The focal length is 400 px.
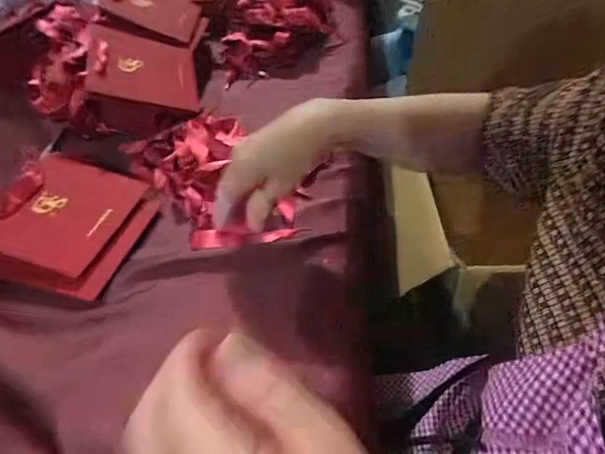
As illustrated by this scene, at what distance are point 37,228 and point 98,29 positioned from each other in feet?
1.016

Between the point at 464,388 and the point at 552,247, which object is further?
the point at 464,388

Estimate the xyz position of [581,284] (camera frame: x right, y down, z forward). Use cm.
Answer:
(18.4, 3.8, 26.7)

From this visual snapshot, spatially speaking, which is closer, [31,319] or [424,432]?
[31,319]

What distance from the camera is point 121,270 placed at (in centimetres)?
43.2

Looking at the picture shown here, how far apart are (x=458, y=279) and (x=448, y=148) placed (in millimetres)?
185

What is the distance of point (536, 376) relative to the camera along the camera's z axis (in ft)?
0.861

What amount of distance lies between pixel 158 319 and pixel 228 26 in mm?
590

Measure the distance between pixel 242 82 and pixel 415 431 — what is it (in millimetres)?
571

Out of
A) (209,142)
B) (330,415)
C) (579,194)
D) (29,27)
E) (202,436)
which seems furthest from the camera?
(29,27)

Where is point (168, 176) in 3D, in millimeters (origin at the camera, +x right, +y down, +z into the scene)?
(-167, -63, 498)

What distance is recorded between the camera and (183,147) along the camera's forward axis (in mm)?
516

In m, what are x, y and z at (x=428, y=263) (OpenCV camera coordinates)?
(0.208, 0.060, 0.666)

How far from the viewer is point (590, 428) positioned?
0.662ft

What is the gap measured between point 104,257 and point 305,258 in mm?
222

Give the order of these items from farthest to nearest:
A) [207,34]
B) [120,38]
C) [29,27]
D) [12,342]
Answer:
[207,34] → [29,27] → [120,38] → [12,342]

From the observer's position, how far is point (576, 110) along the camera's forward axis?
285 mm

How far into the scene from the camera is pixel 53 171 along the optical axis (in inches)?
18.85

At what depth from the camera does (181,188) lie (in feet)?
1.646

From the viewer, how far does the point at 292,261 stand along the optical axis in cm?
43.3

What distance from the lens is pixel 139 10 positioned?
0.649 m

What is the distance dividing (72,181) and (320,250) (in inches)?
12.09

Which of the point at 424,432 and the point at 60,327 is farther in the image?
the point at 424,432
